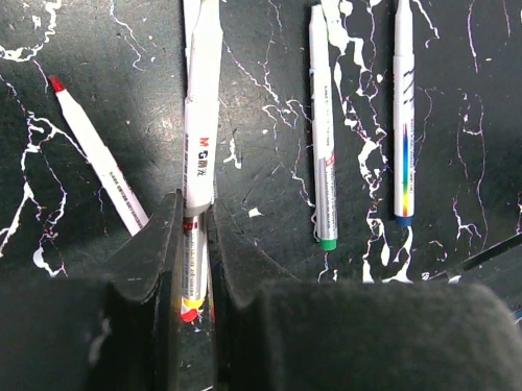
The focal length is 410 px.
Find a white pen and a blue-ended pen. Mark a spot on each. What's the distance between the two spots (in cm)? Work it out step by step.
White pen: pixel (319, 69), depth ~ 19.8 cm
Blue-ended pen: pixel (403, 48), depth ~ 21.0 cm
Difference in the image plane ~ 4.9 cm
Depth difference = 21.0 - 19.8 = 1.2 cm
Total distance = sqrt(difference in the image plane**2 + depth difference**2) = sqrt(4.9**2 + 1.2**2) = 5.0 cm
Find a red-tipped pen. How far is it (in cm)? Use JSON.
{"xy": [57, 87], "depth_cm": 16.3}
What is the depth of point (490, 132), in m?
0.255
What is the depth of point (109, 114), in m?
0.177
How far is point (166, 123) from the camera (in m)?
0.187
